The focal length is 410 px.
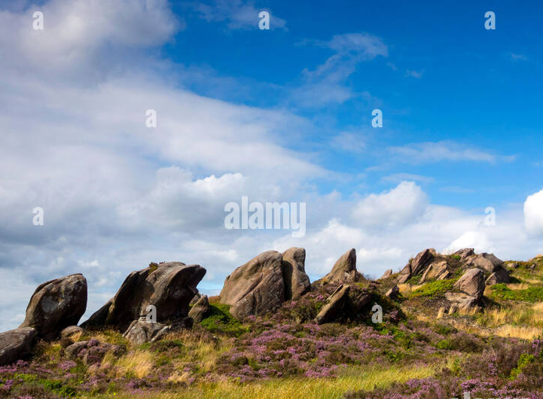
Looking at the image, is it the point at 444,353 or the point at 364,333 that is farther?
the point at 364,333

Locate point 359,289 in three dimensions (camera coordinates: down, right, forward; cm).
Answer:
(699, 663, 3068)

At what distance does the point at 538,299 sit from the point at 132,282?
33.6m

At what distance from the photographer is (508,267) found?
5334 centimetres

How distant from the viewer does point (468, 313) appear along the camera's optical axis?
32.3m

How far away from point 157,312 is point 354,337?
13647mm

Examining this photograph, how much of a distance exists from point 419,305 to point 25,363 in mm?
30065

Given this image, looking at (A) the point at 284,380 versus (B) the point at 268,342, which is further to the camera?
(B) the point at 268,342

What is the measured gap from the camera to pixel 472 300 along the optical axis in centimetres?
3350

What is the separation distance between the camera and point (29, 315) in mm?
24887

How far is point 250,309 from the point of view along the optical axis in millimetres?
31521

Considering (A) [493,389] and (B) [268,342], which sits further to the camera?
(B) [268,342]

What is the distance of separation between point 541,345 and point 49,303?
26224 millimetres

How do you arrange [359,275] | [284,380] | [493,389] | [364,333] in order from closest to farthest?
[493,389], [284,380], [364,333], [359,275]

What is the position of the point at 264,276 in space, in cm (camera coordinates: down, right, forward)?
(656, -61, 3342)

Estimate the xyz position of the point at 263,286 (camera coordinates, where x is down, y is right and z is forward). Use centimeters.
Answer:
(722, -72, 3266)

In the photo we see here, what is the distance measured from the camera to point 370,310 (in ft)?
99.4

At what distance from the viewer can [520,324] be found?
1158 inches

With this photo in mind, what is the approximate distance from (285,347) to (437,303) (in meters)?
18.1

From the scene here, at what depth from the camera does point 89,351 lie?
2167 centimetres

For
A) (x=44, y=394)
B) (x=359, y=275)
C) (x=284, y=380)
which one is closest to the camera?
(x=44, y=394)

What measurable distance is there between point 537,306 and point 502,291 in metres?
5.45

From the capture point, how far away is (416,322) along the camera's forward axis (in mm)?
29971
